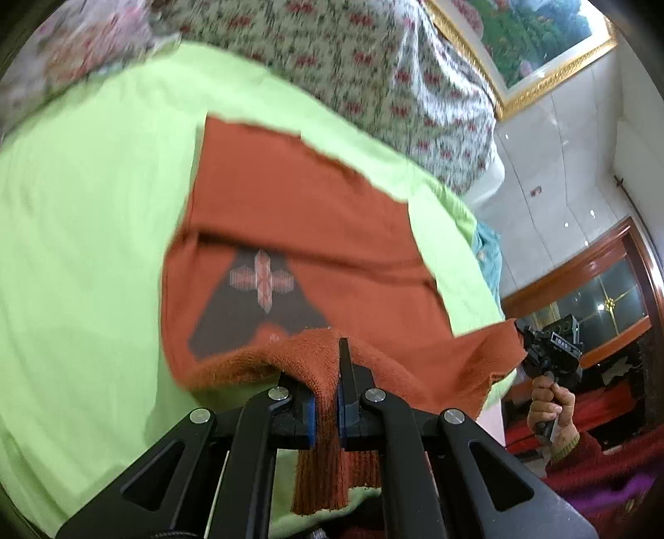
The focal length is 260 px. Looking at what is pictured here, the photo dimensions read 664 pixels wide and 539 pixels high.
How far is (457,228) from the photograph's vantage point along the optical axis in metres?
0.917

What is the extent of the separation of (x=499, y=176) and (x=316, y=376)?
1.151 metres

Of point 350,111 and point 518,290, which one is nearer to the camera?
point 350,111

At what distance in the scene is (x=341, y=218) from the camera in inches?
15.70

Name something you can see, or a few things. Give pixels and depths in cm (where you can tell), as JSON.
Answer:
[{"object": "orange knit sweater", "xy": [299, 216], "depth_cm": 33.4}, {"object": "light green sheet", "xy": [83, 216]}, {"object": "wooden cabinet", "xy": [602, 290]}, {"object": "floral quilt", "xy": [374, 62], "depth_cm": 40.2}]

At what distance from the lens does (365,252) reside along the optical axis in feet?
1.311

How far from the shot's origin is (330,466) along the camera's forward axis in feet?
0.268

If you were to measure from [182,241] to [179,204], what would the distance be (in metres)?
0.047

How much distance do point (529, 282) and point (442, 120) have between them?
5.348 feet

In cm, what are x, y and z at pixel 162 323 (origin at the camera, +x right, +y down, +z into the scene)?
(-13.4, 3.8, 17.2)

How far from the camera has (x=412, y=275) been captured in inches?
18.47

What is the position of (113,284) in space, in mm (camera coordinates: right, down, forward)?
(-176, 6, 153)

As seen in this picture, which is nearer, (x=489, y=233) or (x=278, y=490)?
(x=278, y=490)

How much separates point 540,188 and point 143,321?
184.6 cm

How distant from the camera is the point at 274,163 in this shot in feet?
1.133

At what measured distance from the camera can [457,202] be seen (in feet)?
2.810

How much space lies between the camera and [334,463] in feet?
0.269

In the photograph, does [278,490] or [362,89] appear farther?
[362,89]
